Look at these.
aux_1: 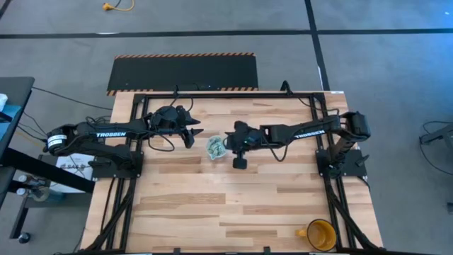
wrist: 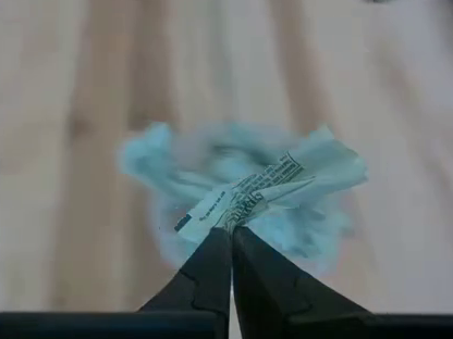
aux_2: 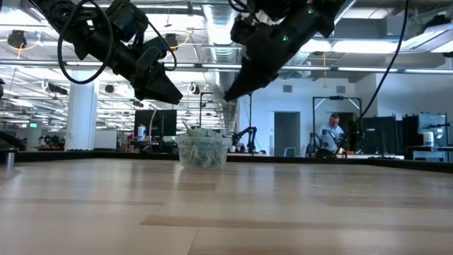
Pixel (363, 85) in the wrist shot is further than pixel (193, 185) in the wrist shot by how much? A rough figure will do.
149 mm

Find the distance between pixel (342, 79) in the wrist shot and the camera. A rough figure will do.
329 mm

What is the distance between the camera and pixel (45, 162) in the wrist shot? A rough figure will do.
232 mm

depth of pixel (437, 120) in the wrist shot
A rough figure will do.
332 mm

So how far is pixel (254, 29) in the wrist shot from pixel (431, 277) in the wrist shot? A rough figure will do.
251 mm

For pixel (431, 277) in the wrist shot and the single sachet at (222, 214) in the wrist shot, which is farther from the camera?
pixel (431, 277) in the wrist shot

